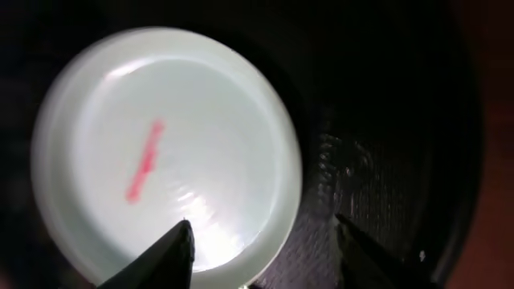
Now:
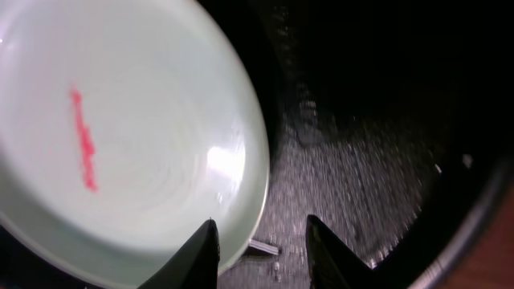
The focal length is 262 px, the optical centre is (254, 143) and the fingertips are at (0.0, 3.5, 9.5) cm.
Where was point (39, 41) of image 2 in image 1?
[151, 83]
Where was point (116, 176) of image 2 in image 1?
[157, 195]
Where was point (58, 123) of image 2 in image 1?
[131, 140]
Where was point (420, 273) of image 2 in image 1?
out of view
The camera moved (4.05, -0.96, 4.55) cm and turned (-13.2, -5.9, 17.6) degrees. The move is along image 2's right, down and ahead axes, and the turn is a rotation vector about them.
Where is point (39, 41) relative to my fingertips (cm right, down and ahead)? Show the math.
In image 1: (151, 83)
Lens distortion: small
With the camera's turn undone = (151, 83) rotated by (13.2, 5.9, -17.6) degrees = (152, 52)
Parallax in x = 152 - 39 = 113 px
Pixels from centre = 152 - 254 = -102 px
Depth = (focal length * move right - pixels from centre * move ahead) / parallax = (262 * 4.05 - (-102) * 4.55) / 113 = (1061.1 - (-464.1)) / 113 = 1525.2 / 113 = 13.5 cm
Right of the camera = (x - centre x) * depth / focal length = (39 - 254) * 13.5 / 262 = -11.1 cm
Down from the camera = (y - centre y) * depth / focal length = (41 - 143) * 13.5 / 262 = -5.3 cm
Offset = (right, down, depth) - fingertips = (-11.1, -5.3, 13.5) - (0.0, 3.5, 9.5) = (-11.1, -8.8, 4.0) cm
If I closed now, would that point be between the fingertips? no
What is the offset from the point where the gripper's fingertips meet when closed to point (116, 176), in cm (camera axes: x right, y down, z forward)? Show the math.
In image 1: (157, 195)
Lens distortion: small
With the camera's turn undone = (157, 195) rotated by (13.2, 5.9, -17.6) degrees = (199, 155)
Parallax in x = 199 - 116 = 83 px
Pixels from centre = 199 - 254 = -55 px
Depth = (focal length * move right - pixels from centre * move ahead) / parallax = (262 * 4.05 - (-55) * 4.55) / 83 = (1061.1 - (-250.25)) / 83 = 1311.35 / 83 = 15.8 cm
Right of the camera = (x - centre x) * depth / focal length = (116 - 254) * 15.8 / 262 = -8.3 cm
Down from the camera = (y - centre y) * depth / focal length = (176 - 143) * 15.8 / 262 = 2.0 cm
Offset = (right, down, depth) - fingertips = (-8.3, 2.0, 15.8) - (0.0, 3.5, 9.5) = (-8.3, -1.5, 6.3) cm
If I closed now, would that point be between the fingertips? no
